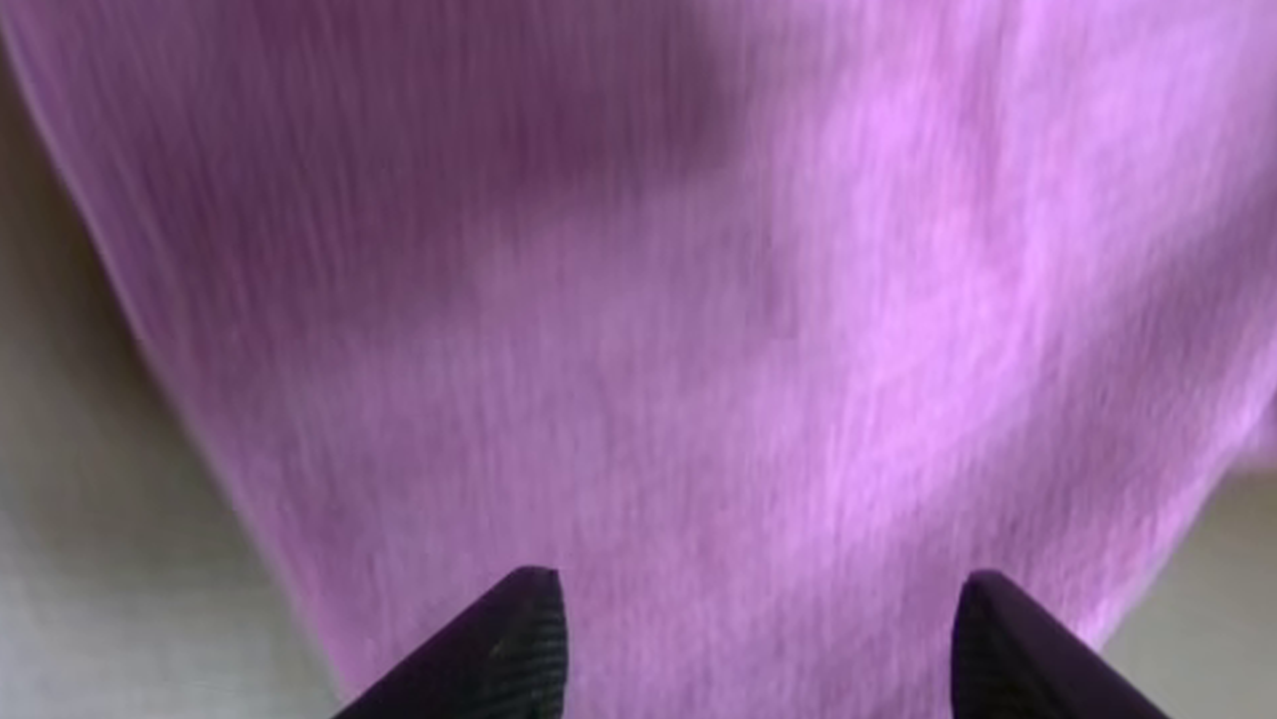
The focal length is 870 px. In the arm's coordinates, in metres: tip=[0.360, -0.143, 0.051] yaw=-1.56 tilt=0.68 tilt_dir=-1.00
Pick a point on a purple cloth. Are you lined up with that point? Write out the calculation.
Purple cloth: at (719, 188)
Spot straight below the gripper: (541, 473)
Gap right in the image ~ 0.034 m
Gap up in the image ~ 0.049 m
Image right, in the arm's axes = (cos(yaw), sin(yaw)) = (cos(-1.56), sin(-1.56)) = (0.011, -1.000)
Image up, in the arm's axes = (-sin(yaw), cos(yaw)) = (1.000, 0.011)
Move = gap right * image right + gap up * image up = 0.034 * (0.011, -1.000) + 0.049 * (1.000, 0.011) = (0.049, -0.033) m
Goal = tip + move = (0.360, -0.143) + (0.049, -0.033) = (0.409, -0.176) m
Length of the move = sqrt(0.049**2 + (-0.033)**2) = 0.059 m
Lined up (within 0.02 m)? 0.059 >= 0.02, so no
